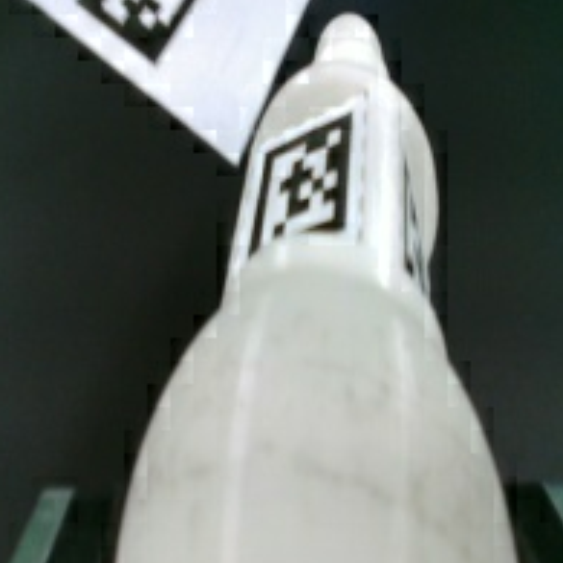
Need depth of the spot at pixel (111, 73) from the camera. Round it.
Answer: 22 centimetres.
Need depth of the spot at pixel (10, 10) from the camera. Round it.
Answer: 22 centimetres.
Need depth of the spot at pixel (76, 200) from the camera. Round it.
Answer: 19 centimetres.
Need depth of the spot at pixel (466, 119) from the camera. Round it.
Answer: 24 centimetres.
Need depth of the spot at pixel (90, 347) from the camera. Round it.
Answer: 17 centimetres.
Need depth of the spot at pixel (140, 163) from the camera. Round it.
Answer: 20 centimetres.
